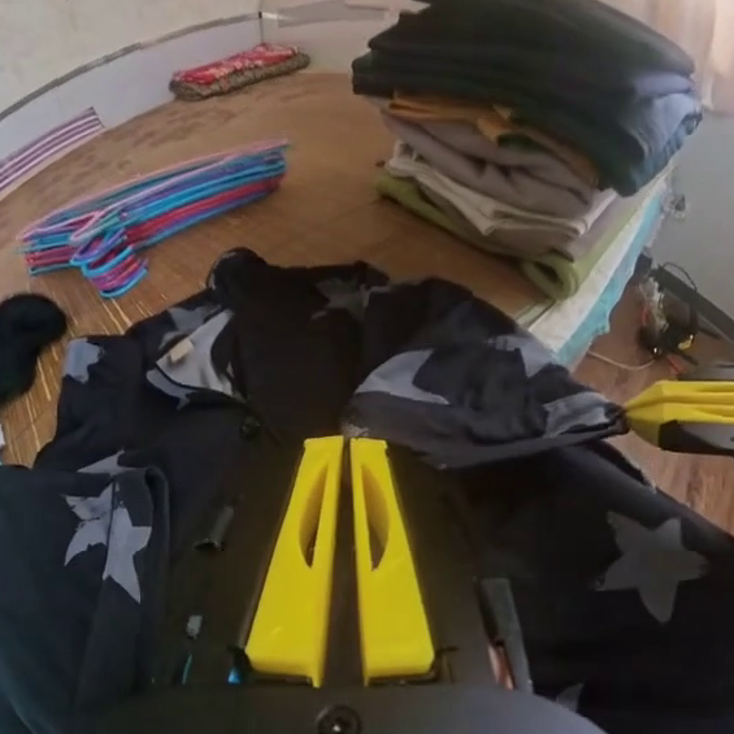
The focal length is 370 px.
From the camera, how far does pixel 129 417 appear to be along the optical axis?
0.27 metres

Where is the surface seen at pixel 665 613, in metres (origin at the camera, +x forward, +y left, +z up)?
(0.141, -0.182, -0.134)

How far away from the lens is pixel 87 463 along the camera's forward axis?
0.24 meters

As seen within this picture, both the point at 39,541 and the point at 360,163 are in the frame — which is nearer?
the point at 39,541

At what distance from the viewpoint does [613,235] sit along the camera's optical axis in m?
0.47

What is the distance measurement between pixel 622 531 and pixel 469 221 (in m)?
0.36

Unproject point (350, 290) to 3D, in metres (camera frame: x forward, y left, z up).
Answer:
(0.358, 0.016, 0.075)

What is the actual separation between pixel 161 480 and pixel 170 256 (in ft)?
1.17

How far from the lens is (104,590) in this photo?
169mm

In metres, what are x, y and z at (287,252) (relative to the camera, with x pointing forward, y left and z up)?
(0.441, 0.095, 0.142)

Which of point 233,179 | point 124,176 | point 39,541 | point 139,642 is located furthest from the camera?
point 124,176

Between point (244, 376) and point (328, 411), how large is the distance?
0.08m

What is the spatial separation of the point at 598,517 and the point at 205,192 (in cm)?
58.2

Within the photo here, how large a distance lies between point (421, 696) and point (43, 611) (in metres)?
0.26

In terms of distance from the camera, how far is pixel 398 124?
431 mm

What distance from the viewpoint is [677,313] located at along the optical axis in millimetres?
1132

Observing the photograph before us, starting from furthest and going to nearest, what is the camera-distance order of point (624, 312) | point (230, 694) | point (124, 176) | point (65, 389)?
point (624, 312) > point (124, 176) > point (65, 389) > point (230, 694)

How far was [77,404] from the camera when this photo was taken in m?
0.28

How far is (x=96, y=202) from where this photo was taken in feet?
1.58

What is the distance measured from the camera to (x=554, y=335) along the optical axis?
0.35 meters

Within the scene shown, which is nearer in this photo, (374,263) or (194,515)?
(194,515)

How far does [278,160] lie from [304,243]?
17.0cm
